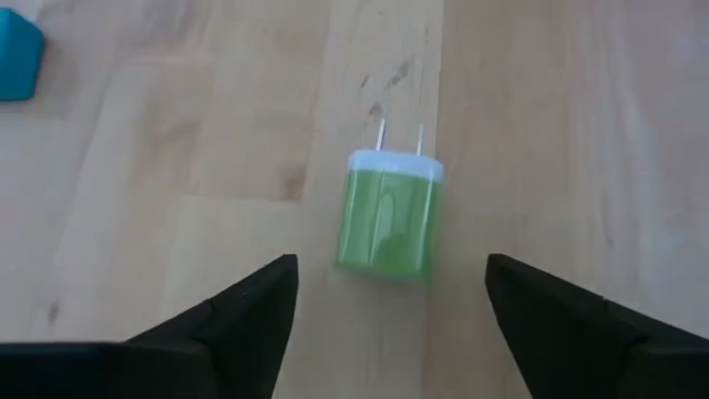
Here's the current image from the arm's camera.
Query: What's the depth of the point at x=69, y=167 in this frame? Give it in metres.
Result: Approx. 0.143 m
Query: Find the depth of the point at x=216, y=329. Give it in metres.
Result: Approx. 0.062 m
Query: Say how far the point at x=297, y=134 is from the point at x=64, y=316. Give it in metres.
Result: Approx. 0.106 m
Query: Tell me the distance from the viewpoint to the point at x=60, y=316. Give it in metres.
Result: Approx. 0.127 m
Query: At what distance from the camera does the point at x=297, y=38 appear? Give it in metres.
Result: Approx. 0.149 m
